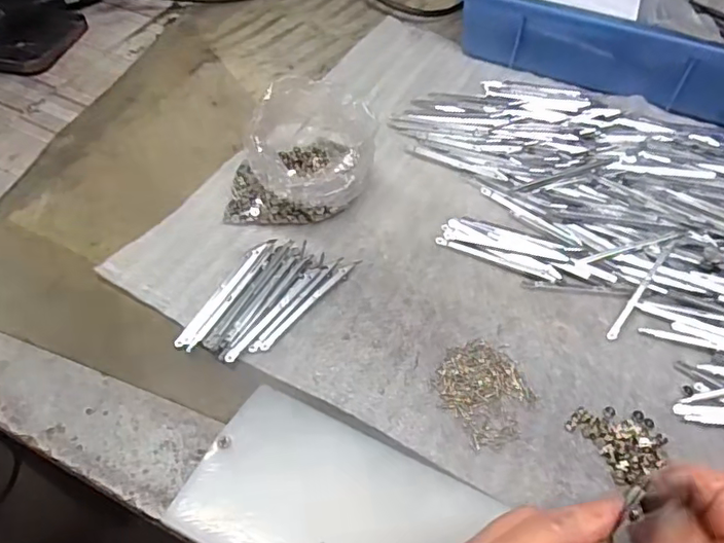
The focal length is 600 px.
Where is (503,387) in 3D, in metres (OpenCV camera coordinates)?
(0.089, 0.073, 0.378)

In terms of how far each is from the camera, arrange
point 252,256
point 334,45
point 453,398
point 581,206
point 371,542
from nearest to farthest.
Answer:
1. point 371,542
2. point 453,398
3. point 252,256
4. point 581,206
5. point 334,45

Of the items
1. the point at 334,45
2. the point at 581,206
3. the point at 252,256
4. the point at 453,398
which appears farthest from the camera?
the point at 334,45

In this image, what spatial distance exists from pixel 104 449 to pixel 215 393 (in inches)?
2.70

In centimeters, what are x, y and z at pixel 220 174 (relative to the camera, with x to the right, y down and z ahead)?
(-11.2, -7.7, 47.4)

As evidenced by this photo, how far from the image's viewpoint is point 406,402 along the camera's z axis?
1.218 feet

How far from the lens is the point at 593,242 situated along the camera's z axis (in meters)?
0.448

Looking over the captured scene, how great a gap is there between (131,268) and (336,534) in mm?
225

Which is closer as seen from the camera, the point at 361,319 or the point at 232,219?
the point at 361,319

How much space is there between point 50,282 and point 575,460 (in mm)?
358

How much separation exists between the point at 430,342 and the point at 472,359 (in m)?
0.029

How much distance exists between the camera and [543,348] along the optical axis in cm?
39.8

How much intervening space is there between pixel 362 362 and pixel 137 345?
0.145 m

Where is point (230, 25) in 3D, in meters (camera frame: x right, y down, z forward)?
(-0.131, -0.246, 0.600)

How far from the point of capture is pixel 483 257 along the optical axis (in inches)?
17.36

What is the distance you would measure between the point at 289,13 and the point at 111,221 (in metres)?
0.303

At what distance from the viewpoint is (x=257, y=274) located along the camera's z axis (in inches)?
16.32

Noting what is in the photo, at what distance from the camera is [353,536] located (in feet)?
1.046

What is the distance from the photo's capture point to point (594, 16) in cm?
51.3

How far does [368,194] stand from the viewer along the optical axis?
480 millimetres

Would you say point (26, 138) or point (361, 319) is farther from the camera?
point (26, 138)

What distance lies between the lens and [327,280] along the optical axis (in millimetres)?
422

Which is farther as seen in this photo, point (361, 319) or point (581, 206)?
point (581, 206)
